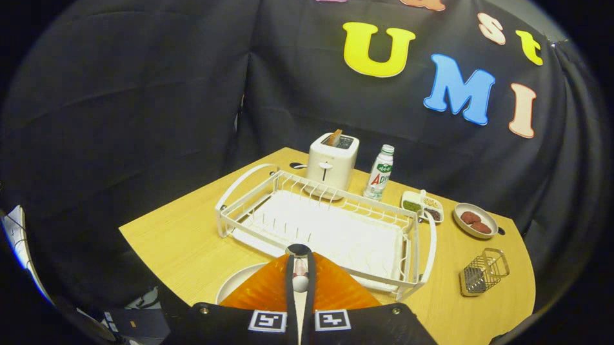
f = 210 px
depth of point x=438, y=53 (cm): 65.5
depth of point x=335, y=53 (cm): 81.0
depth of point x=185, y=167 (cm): 81.5
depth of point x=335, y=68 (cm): 84.1
